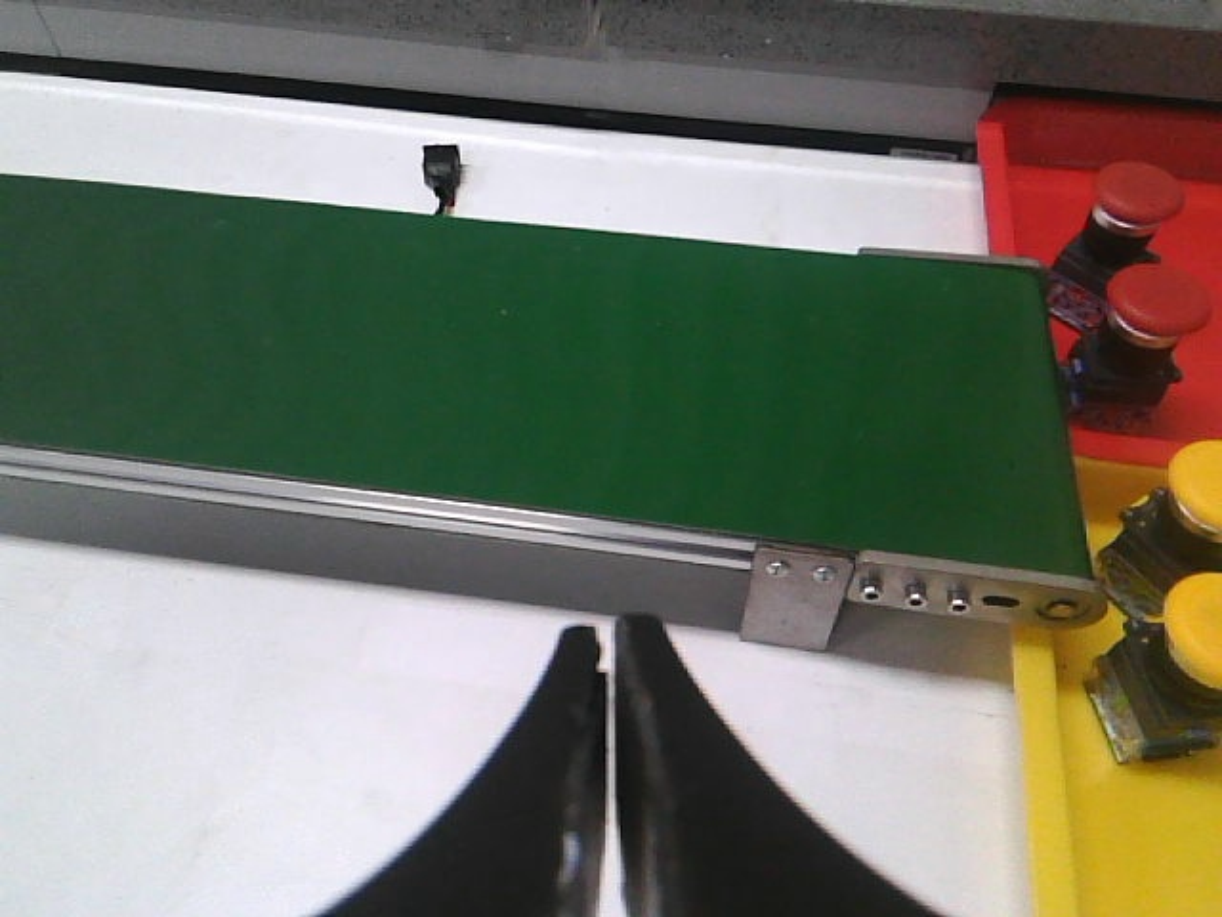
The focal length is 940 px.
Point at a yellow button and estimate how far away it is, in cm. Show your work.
Location: (1194, 600)
Edge pixels: (1192, 575), (1192, 677)
Apparent span = 677 - 575 = 102 px
True span ~ 3.1 cm
Depth = focal length * true span / apparent span = 940 * 3.1 / 102 = 28.6 cm
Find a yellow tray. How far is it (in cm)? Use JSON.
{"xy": [1127, 839], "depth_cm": 32.1}
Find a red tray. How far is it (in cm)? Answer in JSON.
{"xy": [1045, 148], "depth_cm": 53.2}
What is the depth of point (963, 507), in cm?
32.3
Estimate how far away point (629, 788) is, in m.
0.089
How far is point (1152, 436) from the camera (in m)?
0.422
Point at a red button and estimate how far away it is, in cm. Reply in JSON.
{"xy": [1159, 300], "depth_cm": 36.8}
